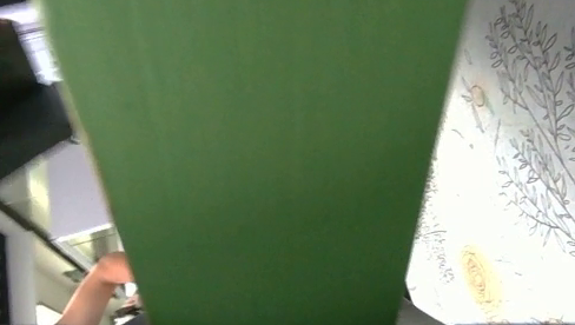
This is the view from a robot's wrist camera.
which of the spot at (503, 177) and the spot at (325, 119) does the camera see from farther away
the spot at (503, 177)
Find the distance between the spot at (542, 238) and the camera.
approximately 17 cm
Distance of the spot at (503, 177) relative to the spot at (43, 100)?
approximately 23 cm
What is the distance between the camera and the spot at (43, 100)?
approximately 27 cm
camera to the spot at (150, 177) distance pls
approximately 5 cm
